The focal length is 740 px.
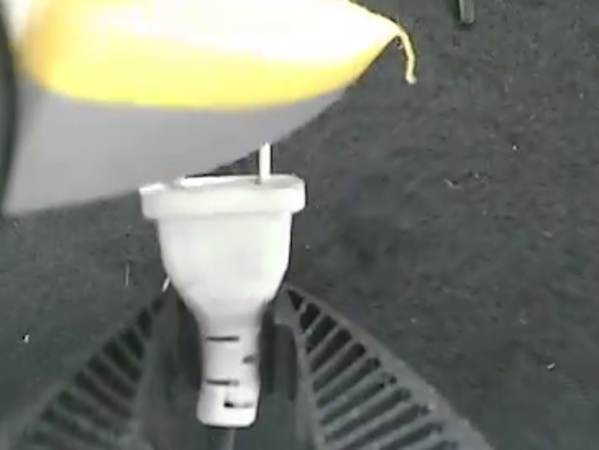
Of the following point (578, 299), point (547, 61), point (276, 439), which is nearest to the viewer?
point (276, 439)

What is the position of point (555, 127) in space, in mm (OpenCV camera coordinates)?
(75, -29, 219)

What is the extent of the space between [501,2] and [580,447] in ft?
0.43

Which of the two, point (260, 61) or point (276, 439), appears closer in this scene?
point (260, 61)

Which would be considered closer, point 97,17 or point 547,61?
point 97,17

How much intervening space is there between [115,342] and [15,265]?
85 millimetres

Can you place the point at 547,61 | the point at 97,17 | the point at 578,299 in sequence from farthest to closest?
1. the point at 547,61
2. the point at 578,299
3. the point at 97,17

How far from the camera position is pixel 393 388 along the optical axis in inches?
4.08

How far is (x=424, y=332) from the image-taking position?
0.638 ft

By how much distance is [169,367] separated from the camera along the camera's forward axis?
113mm

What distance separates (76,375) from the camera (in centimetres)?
10.3

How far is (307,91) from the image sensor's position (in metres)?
0.09

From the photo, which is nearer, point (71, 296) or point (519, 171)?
point (71, 296)

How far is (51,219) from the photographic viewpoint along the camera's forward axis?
188mm

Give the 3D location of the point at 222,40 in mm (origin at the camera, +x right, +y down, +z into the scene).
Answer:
(-7, -18, 71)

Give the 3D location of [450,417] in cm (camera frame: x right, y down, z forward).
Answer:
(1.9, 2.5, 9.7)

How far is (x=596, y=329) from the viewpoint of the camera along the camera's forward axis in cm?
20.2

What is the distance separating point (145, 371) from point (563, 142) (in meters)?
0.16

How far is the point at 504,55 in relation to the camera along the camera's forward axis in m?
0.23

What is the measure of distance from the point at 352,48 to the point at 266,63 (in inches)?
0.75

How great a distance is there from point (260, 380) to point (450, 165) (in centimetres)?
10.5

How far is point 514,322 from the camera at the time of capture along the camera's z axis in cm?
19.9
